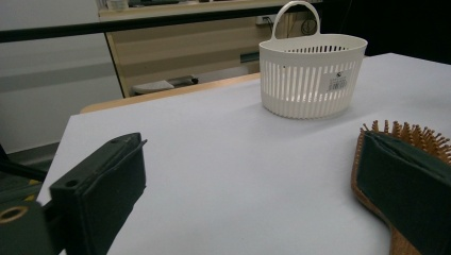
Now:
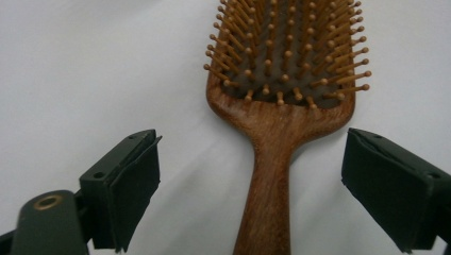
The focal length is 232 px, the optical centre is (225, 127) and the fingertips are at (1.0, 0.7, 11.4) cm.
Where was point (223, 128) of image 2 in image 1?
[360, 210]
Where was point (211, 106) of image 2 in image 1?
[355, 193]
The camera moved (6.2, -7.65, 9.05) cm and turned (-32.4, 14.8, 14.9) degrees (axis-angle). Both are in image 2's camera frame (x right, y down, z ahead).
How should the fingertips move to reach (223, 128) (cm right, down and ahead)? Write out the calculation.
Same point in image 1: (360, 210)
Lens distortion: small
Corrected for the turn = (360, 210) rotated by (32.4, -14.8, -14.9) degrees = (287, 47)
Disparity in y = 47 - 128 = -81 px
Pixels from centre = 47 - 127 = -80 px
Depth = (focal length * move down - pixels from centre * move ahead) / disparity = (232 * (-7.65) - (-80) * 9.05) / (-81) = (-1774.8 - (-724)) / (-81) = -1050.8 / (-81) = 13.0 cm
Right of the camera = (x - centre x) * depth / focal length = (223 - 225) * 13.0 / 232 = -0.1 cm
Down from the camera = (y - centre y) * depth / focal length = (128 - 127) * 13.0 / 232 = 0.1 cm
From the fingertips = (right, down, depth) - fingertips = (-0.1, 0.1, 13.0) - (1.0, 0.7, 11.4) = (-1.1, -0.6, 1.6) cm
Between the fingers? no
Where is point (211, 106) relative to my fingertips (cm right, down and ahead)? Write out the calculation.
Same point in image 1: (355, 193)
Lens distortion: small
Corrected for the turn = (355, 193) rotated by (32.4, -14.8, -14.9) degrees = (282, 33)
Disparity in y = 33 - 106 = -73 px
Pixels from centre = 33 - 127 = -94 px
Depth = (focal length * move down - pixels from centre * move ahead) / disparity = (232 * (-7.65) - (-94) * 9.05) / (-73) = (-1774.8 - (-850.7)) / (-73) = -924.1 / (-73) = 12.7 cm
Right of the camera = (x - centre x) * depth / focal length = (211 - 225) * 12.7 / 232 = -0.8 cm
Down from the camera = (y - centre y) * depth / focal length = (106 - 127) * 12.7 / 232 = -1.1 cm
From the fingertips = (right, down, depth) - fingertips = (-0.8, -1.1, 12.7) - (1.0, 0.7, 11.4) = (-1.8, -1.8, 1.3) cm
Between the fingers? no
